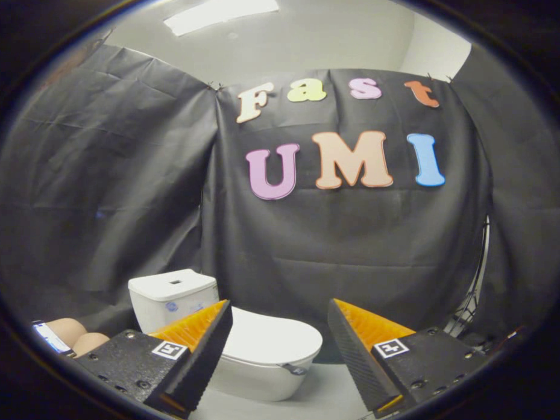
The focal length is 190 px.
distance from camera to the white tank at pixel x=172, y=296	18.9 in
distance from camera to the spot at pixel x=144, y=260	25.6 in
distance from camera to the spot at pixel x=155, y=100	28.4 in
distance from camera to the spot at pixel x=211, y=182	37.4 in
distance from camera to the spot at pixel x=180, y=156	33.4 in
